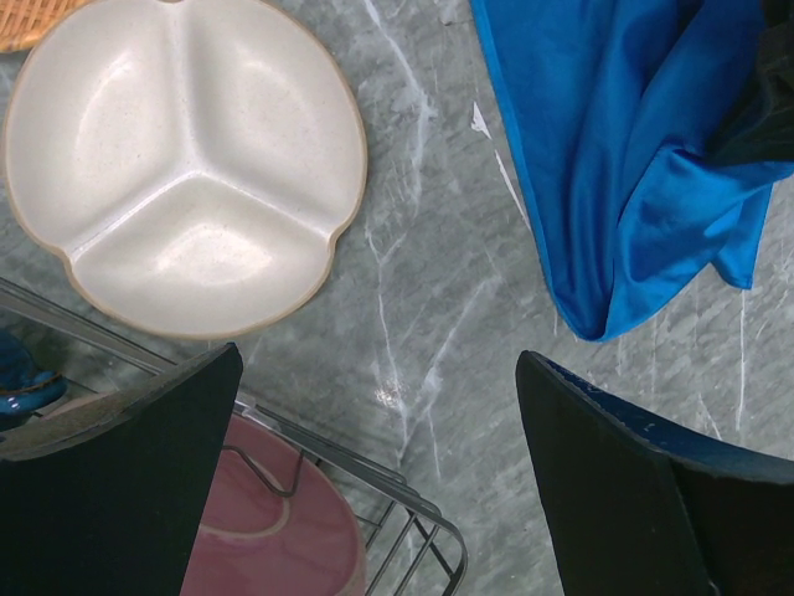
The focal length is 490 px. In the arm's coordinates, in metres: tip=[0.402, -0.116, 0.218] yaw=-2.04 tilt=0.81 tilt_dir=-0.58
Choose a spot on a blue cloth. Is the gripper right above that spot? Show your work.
Blue cloth: pixel (615, 90)
Where the gripper would land: (356, 305)
Offset right in the image ≈ 0.158 m
Offset up in the image ≈ 0.138 m
Image right, in the arm's axes = (cos(yaw), sin(yaw)) = (cos(-2.04), sin(-2.04)) = (-0.452, -0.892)
Image up, in the arm's axes = (-sin(yaw), cos(yaw)) = (0.892, -0.452)
Move = offset right × image right + offset up × image up = 0.158 × (-0.452, -0.892) + 0.138 × (0.892, -0.452) = (0.052, -0.203) m
New position = tip + move = (0.402, -0.116) + (0.052, -0.203) = (0.454, -0.319) m
Distance to move = √(0.052² + (-0.203)²) = 0.210 m
Lined up (within 0.02 m)? 0.210 ≥ 0.02, so no
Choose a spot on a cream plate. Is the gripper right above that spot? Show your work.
Cream plate: pixel (186, 148)
Where the gripper would land: (356, 305)
Offset right in the image ≈ -0.105 m
Offset up in the image ≈ 0.098 m
Image right, in the arm's axes = (cos(yaw), sin(yaw)) = (cos(-2.04), sin(-2.04)) = (-0.452, -0.892)
Image up, in the arm's axes = (-sin(yaw), cos(yaw)) = (0.892, -0.452)
Move = offset right × image right + offset up × image up = -0.105 × (-0.452, -0.892) + 0.098 × (0.892, -0.452) = (0.135, 0.049) m
New position = tip + move = (0.402, -0.116) + (0.135, 0.049) = (0.537, -0.067) m
Distance to move = √(0.135² + 0.049²) = 0.144 m
Lined up (within 0.02 m)? 0.144 ≥ 0.02, so no
